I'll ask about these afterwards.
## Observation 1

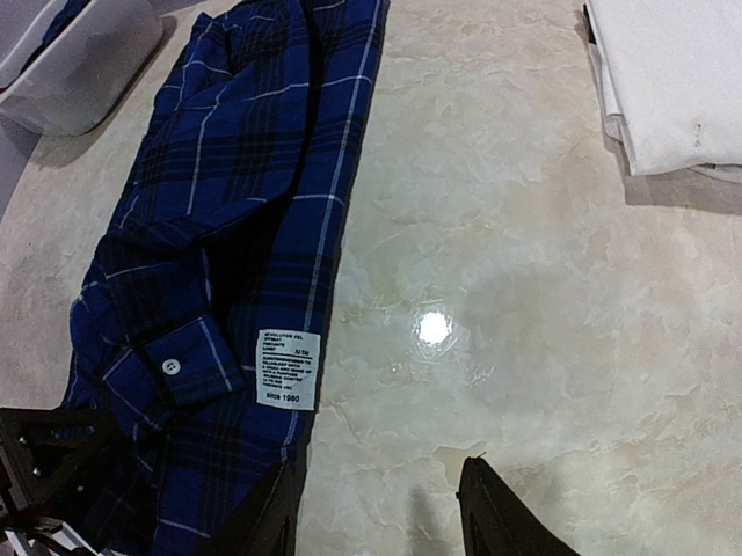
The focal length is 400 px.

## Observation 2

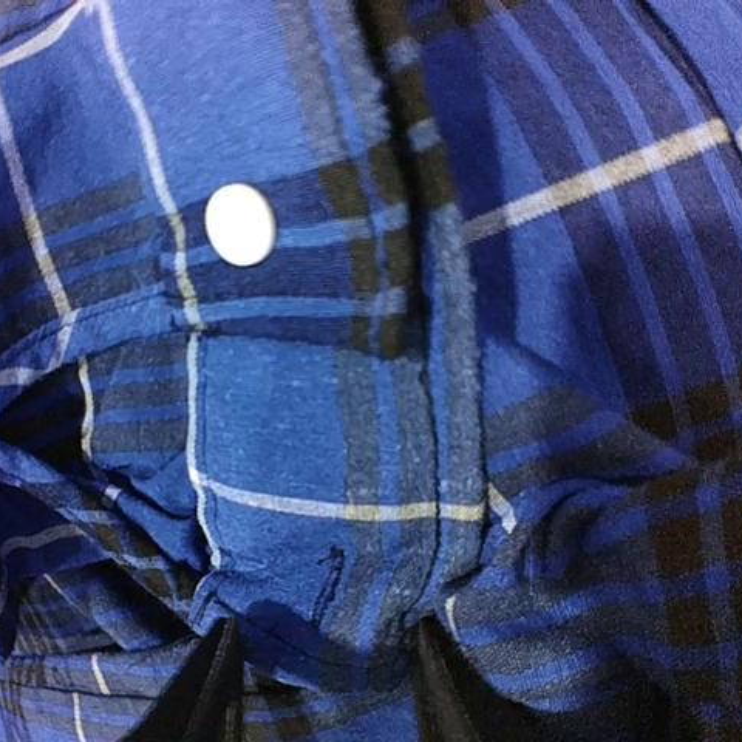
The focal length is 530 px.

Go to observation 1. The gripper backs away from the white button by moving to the right.
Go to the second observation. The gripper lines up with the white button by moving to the left.
